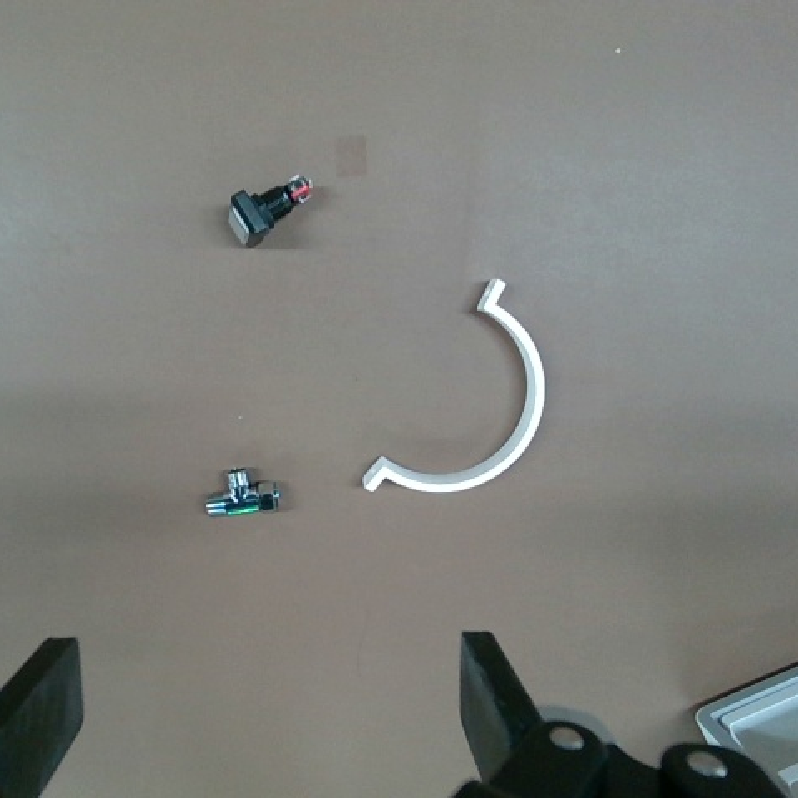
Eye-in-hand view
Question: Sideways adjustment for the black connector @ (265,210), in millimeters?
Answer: I'd say 26 millimeters to the left.

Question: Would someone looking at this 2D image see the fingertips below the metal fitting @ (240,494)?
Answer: Yes.

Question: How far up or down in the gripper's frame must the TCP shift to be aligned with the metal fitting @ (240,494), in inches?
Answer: You'd move 1.6 inches down.

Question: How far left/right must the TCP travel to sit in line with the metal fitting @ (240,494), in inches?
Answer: Estimate: 2.0 inches to the left.

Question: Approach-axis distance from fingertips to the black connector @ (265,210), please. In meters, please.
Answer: Roughly 0.320 meters.

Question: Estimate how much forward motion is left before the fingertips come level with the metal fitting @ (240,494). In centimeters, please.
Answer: Around 35.8 centimeters to go.

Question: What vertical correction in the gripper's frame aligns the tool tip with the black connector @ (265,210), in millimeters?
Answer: Go 177 millimeters up.

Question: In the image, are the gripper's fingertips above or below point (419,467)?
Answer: In the image, the gripper's fingertips are below point (419,467).

